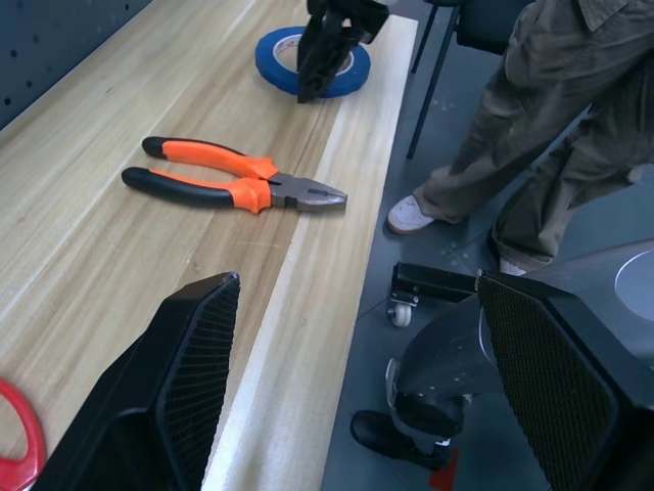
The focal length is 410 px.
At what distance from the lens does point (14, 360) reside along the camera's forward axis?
21.0cm

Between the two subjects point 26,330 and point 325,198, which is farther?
point 325,198

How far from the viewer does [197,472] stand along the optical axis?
0.070 m

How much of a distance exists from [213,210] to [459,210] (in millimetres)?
890

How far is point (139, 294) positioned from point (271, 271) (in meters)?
0.079

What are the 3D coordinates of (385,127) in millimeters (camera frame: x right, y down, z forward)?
(52, -106, 357)

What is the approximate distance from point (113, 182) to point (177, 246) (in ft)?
0.242

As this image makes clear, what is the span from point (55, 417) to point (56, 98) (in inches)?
10.06

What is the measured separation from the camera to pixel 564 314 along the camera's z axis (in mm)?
72

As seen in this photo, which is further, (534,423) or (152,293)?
(152,293)

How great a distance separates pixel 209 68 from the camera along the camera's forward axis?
1.235ft

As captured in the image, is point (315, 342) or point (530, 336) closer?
point (530, 336)

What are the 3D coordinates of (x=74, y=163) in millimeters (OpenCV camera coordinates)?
(-182, -61, 288)

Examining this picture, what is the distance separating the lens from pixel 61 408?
20.0 centimetres

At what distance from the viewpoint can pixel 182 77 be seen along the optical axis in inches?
14.26

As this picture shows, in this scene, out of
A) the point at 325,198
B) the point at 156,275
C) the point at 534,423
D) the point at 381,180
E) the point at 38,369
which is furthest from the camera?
the point at 381,180

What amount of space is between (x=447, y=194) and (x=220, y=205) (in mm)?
857

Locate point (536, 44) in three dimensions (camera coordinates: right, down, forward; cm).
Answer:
(36.1, -34.9, 68.4)

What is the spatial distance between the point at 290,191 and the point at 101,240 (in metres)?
0.125

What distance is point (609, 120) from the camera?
74.2cm

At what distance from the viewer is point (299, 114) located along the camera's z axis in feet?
1.158

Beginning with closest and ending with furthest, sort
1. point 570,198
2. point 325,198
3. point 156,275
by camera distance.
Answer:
point 156,275 < point 325,198 < point 570,198

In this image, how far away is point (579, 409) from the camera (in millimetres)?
64
